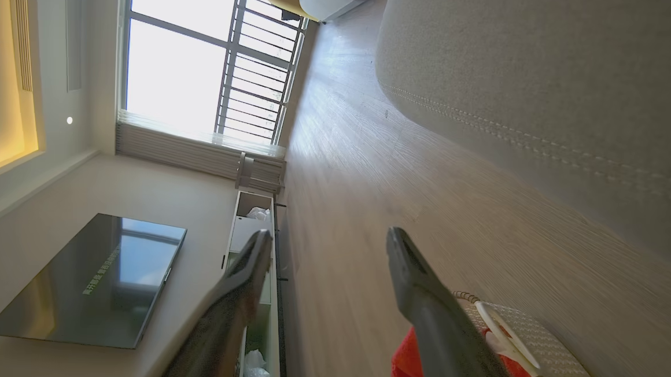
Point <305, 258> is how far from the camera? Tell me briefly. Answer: Along the camera's viewing axis, point <305, 258> is 1.85 metres out.
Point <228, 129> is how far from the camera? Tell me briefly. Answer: The estimated depth of point <228, 129> from the camera is 3.71 metres.
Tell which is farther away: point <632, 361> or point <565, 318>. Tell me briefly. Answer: Given point <632, 361> and point <565, 318>, the farther one from the lens is point <565, 318>.
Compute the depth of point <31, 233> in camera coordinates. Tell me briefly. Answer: Relative to the camera, point <31, 233> sits at a depth of 2.00 metres.
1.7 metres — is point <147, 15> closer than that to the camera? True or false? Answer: false
